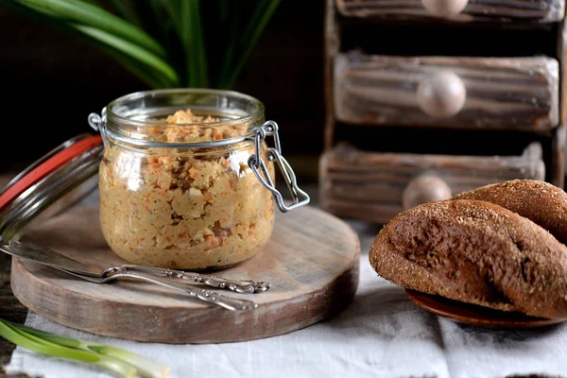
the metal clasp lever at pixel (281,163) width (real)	2.2 centimetres.
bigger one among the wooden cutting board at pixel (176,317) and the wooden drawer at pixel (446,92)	The wooden cutting board.
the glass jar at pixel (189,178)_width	10.9 centimetres.
